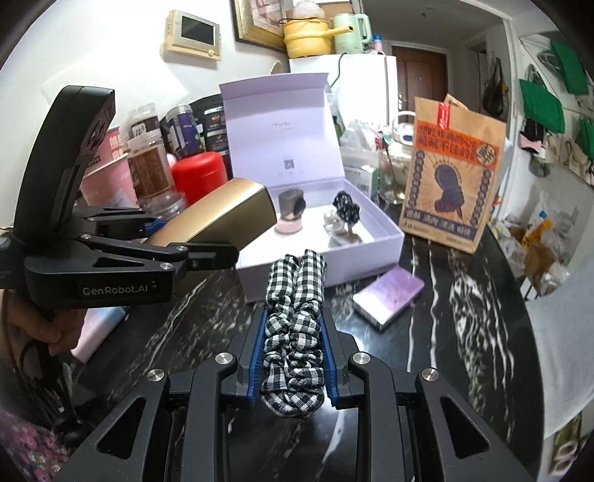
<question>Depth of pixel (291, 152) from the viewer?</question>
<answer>about 44.0 cm</answer>
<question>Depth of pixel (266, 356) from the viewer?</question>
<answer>about 9.2 cm</answer>
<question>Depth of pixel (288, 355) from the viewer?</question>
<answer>about 9.0 cm</answer>
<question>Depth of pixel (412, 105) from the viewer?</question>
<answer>about 292.2 cm</answer>
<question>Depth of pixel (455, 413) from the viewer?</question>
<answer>about 4.2 cm</answer>
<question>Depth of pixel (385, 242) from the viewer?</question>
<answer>about 28.3 cm</answer>
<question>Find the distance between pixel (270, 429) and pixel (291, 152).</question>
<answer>about 45.0 cm</answer>
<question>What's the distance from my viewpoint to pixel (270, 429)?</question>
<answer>about 15.6 cm</answer>
